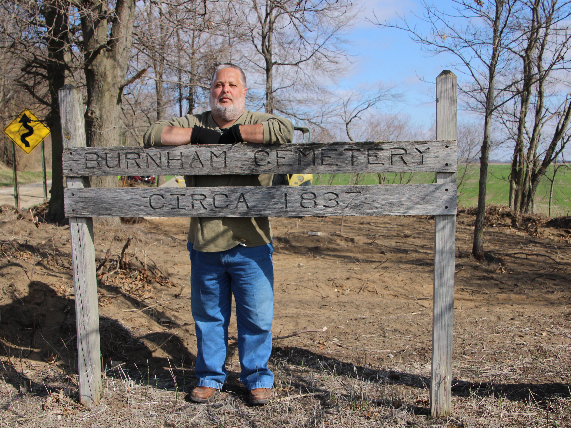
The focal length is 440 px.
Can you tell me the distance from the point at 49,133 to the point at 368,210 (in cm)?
1280

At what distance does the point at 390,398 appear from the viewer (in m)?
2.93

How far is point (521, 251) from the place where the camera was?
26.9 ft

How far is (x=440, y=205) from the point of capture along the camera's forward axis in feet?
8.71

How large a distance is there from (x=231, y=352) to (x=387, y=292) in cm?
287

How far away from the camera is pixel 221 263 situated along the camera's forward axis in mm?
2860

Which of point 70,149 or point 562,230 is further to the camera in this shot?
point 562,230

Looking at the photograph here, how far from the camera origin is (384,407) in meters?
2.82

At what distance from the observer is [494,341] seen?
401 cm

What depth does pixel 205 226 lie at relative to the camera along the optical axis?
2839 millimetres

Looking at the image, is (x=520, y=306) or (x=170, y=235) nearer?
(x=520, y=306)

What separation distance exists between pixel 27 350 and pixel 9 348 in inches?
5.9

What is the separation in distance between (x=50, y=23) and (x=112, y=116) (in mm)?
3450

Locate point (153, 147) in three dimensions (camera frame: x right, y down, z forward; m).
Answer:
(-0.86, -0.43, 2.81)

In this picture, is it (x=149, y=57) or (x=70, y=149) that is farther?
(x=149, y=57)

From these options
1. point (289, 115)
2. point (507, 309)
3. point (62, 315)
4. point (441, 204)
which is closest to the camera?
point (441, 204)

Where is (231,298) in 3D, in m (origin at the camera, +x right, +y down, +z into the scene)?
(-0.38, 0.58, 3.01)

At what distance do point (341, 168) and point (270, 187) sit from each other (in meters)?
0.46

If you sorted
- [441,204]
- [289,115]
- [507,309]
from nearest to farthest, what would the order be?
1. [441,204]
2. [507,309]
3. [289,115]

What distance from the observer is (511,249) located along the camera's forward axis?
8.42 m

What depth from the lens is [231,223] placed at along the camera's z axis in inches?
112

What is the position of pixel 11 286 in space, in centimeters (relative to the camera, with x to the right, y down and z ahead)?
(-265, 70, 415)

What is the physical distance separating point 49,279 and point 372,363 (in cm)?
343
